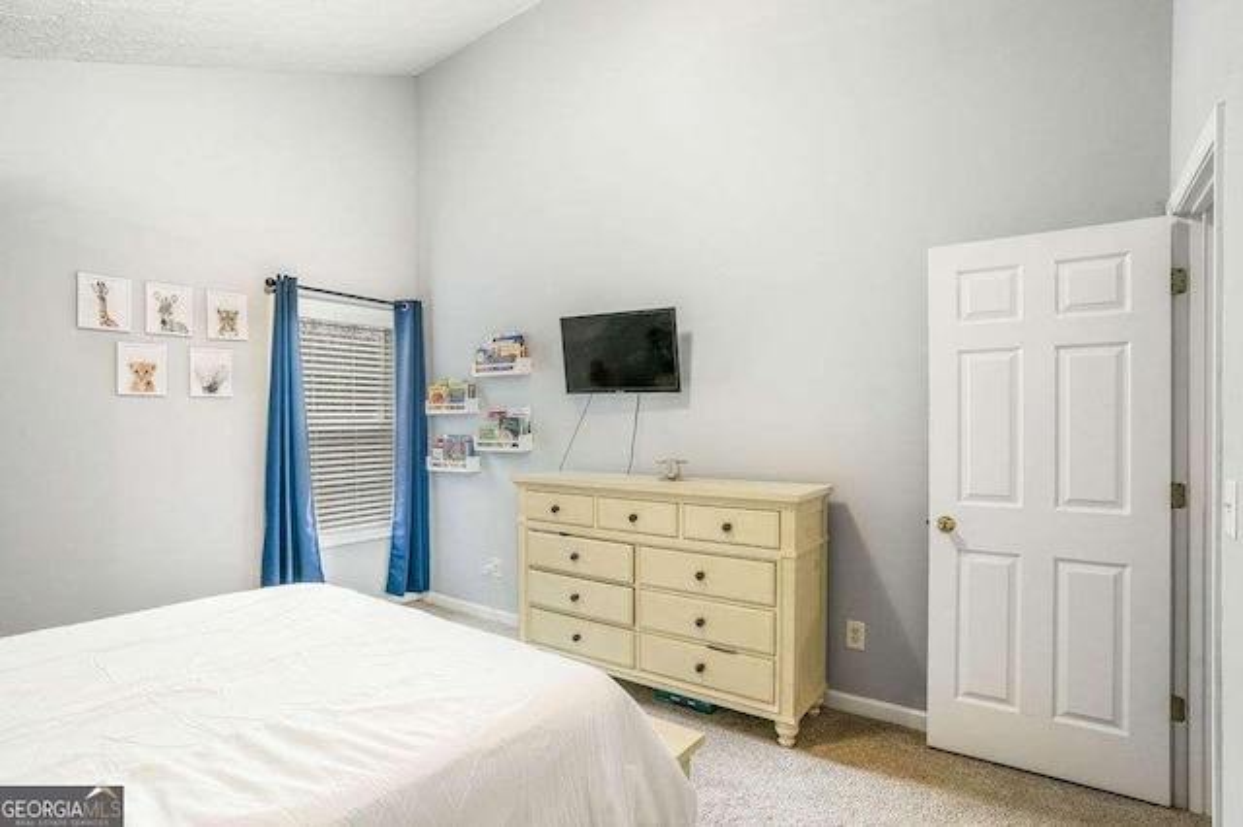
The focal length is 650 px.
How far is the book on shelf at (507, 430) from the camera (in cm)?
409.4
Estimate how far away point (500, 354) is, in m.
4.07
